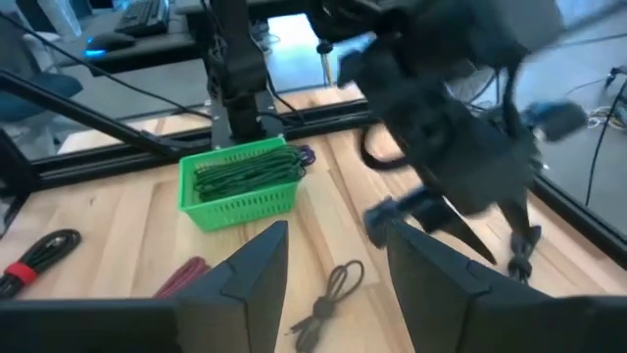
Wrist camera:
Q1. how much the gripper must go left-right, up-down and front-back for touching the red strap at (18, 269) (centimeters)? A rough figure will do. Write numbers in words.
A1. Thirty-four centimetres left; seventeen centimetres down; twenty centimetres forward

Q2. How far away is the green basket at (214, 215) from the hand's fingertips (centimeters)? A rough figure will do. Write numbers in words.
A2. Thirty-one centimetres

